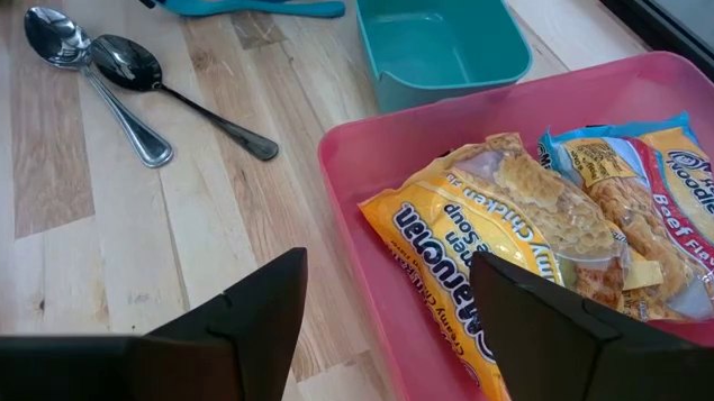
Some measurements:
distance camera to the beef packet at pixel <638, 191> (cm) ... 20.2
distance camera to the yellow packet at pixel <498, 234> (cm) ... 19.8
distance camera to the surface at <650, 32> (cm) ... 34.5
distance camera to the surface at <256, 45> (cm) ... 31.8
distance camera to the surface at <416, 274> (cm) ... 21.4
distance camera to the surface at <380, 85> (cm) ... 25.3
